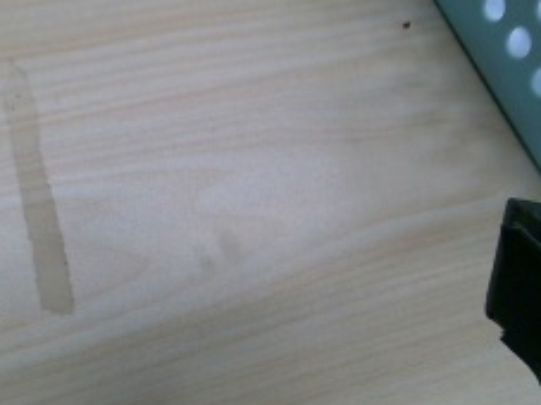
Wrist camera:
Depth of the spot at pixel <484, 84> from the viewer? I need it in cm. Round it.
The depth is 19 centimeters.
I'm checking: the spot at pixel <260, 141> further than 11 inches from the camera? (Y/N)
N.
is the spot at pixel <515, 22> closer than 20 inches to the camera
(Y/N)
Y.
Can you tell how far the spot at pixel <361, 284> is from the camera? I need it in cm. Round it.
Approximately 16 centimeters.
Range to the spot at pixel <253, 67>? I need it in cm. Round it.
That's 18 centimeters.
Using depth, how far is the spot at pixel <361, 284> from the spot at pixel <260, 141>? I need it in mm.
approx 54 millimeters
